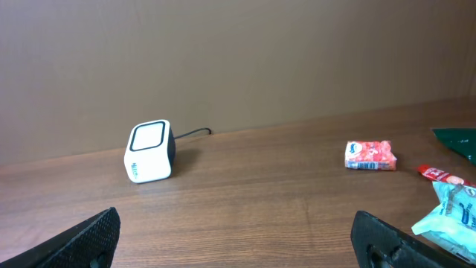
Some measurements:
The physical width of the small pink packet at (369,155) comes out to 5 cm.
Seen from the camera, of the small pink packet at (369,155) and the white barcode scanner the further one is the white barcode scanner.
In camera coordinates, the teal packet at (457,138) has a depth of 41 cm.
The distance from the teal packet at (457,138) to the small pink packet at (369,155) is 17 cm.
